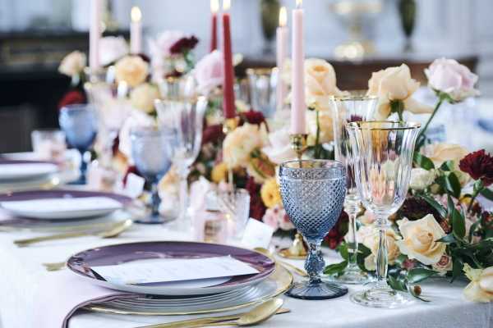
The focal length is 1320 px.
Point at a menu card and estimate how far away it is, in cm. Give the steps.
Position in the image: (173, 271)
Endpoints: (98, 274), (255, 269)
Apparent size = sqrt((255 - 98)^2 + (274 - 269)^2) = 157 px
True size: about 19.6 cm
Depth = focal length * true size / apparent size = 1320 * 19.6 / 157 = 164.8 cm
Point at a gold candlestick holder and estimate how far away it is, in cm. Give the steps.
Position in the image: (297, 242)
Endpoints: (294, 258), (299, 134)
Apparent size = sqrt((299 - 294)^2 + (258 - 134)^2) = 124 px
True size: about 17.4 cm
Depth = focal length * true size / apparent size = 1320 * 17.4 / 124 = 185.2 cm
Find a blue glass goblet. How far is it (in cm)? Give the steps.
Position in the image: (314, 216)
Endpoints: (311, 160), (317, 298)
Apparent size = sqrt((317 - 311)^2 + (298 - 160)^2) = 138 px
True size: about 16.9 cm
Depth = focal length * true size / apparent size = 1320 * 16.9 / 138 = 161.7 cm
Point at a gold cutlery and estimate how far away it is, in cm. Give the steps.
Position in the image: (103, 234)
Endpoints: (14, 243), (131, 225)
Apparent size = sqrt((131 - 14)^2 + (243 - 225)^2) = 118 px
True size: about 18.0 cm
Depth = focal length * true size / apparent size = 1320 * 18.0 / 118 = 201.4 cm
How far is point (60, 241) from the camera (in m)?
1.966
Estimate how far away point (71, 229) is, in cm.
201.8
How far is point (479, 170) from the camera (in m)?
1.643
